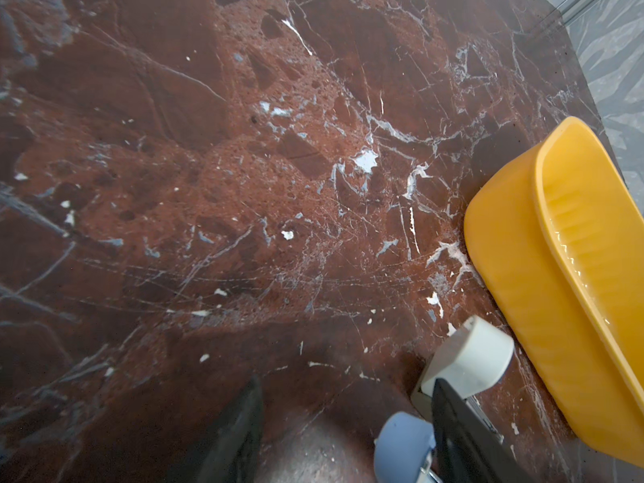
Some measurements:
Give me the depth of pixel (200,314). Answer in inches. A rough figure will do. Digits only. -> 5
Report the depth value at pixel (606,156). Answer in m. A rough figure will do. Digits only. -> 0.21
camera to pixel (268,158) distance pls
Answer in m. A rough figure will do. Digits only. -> 0.15
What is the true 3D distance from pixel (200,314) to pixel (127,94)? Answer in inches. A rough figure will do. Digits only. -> 4
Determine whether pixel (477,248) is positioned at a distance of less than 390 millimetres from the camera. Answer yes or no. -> yes
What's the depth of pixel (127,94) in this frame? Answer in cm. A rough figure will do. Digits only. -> 13
